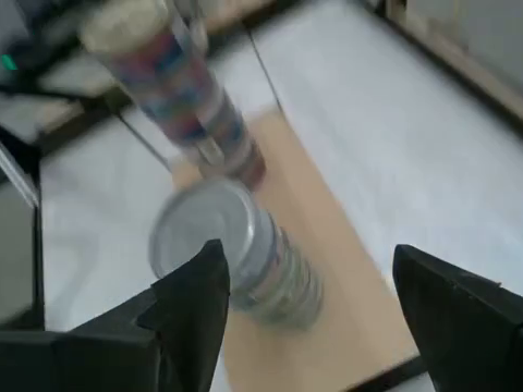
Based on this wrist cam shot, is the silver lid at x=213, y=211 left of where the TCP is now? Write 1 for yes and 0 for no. 1
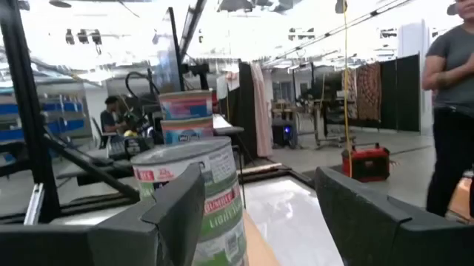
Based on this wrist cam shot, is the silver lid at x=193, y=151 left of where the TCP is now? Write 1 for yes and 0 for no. 1
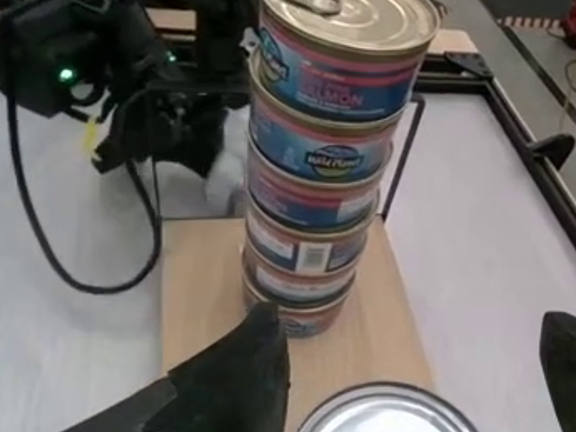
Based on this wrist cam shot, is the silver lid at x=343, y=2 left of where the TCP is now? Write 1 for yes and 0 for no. 1
